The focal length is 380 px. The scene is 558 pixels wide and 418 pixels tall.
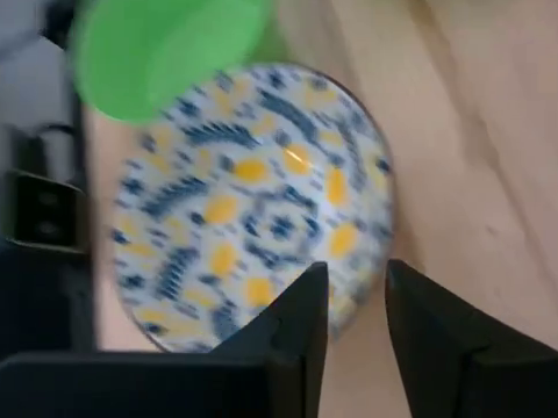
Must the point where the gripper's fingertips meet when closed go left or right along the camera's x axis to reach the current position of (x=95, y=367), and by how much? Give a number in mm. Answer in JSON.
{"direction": "left", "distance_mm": 39}

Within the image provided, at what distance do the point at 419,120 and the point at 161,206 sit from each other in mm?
134

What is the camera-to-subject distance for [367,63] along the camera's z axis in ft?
0.65

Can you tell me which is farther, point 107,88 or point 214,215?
point 107,88

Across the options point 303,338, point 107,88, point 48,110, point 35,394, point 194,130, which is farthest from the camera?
point 48,110

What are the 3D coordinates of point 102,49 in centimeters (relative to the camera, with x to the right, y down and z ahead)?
(-10.4, -9.5, 23.3)

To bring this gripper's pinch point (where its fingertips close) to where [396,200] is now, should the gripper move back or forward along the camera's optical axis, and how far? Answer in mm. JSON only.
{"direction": "forward", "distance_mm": 67}

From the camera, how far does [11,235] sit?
207mm

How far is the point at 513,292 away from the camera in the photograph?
146 millimetres

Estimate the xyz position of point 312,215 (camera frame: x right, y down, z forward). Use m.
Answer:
(0.016, 0.003, 0.177)

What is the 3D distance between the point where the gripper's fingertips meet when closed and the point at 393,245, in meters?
0.07

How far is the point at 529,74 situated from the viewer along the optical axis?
162mm

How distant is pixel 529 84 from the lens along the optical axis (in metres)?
0.16

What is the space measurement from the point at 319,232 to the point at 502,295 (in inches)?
3.27

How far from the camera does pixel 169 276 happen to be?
180 mm

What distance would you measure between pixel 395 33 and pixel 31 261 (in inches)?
9.41

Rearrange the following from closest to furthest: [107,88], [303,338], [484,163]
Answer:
1. [303,338]
2. [484,163]
3. [107,88]

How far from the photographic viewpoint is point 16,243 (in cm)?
20.9

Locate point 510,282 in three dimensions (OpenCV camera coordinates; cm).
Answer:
(9.7, 3.1, 14.7)

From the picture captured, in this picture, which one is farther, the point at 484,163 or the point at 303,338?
the point at 484,163

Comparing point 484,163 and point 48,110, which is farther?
point 48,110

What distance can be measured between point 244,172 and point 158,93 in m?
0.10

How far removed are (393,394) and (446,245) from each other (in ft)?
0.23

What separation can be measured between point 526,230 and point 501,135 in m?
0.04

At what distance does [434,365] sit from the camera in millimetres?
68

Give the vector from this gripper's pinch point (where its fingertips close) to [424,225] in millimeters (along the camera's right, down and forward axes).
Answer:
(46, -11, 59)

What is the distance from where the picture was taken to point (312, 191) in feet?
0.58
